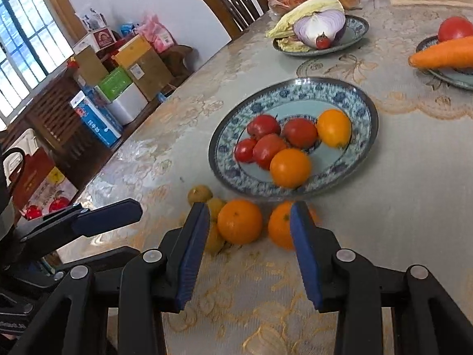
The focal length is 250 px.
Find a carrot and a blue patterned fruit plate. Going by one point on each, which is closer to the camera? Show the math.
Carrot: pixel (442, 53), depth: about 20.8 cm
Blue patterned fruit plate: pixel (308, 96), depth: about 29.4 cm
Comparison: 20.8 < 29.4
Closer to the camera: carrot
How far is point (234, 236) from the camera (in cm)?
17.7
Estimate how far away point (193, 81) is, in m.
0.491
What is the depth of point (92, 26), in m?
1.505
